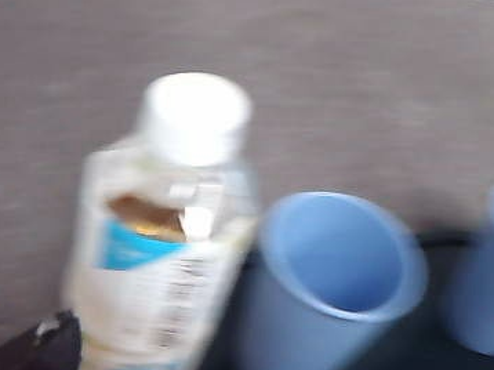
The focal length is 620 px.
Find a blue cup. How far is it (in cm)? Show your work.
Pixel: (340, 271)
Endpoints: (236, 351), (390, 215)
Span in the image = sqrt((390 - 236)^2 + (351 - 215)^2) = 205 px
True span ≈ 12.3 cm
Distance from the camera = focal length * true span / span in the image = 620 * 12.3 / 205 = 37.2 cm
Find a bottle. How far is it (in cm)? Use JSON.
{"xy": [169, 209], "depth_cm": 20.0}
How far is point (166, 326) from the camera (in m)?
0.231
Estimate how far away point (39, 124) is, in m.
0.483
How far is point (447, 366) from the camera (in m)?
0.431
